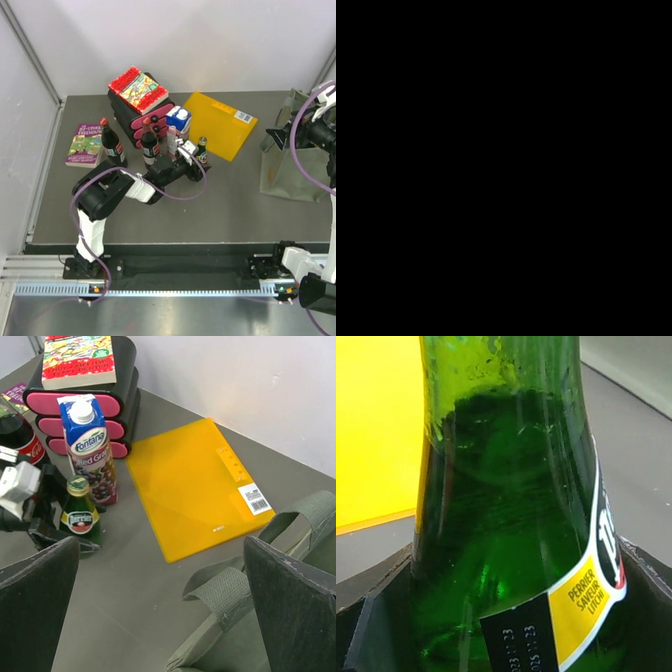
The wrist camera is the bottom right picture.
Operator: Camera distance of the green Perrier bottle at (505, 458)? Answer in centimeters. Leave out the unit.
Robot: 7.1
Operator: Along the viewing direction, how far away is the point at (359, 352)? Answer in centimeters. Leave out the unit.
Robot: 34.3
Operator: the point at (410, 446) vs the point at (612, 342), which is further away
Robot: point at (612, 342)
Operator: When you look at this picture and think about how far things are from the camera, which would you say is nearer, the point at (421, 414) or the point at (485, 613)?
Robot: point at (485, 613)
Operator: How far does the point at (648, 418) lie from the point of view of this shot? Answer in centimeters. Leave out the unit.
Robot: 32.1
